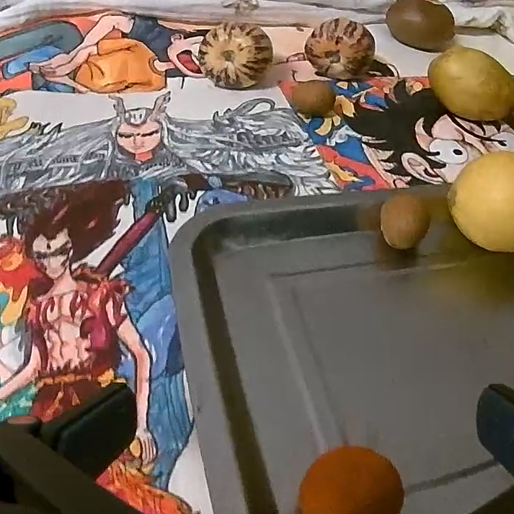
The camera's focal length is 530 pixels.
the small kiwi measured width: 0.03 metres
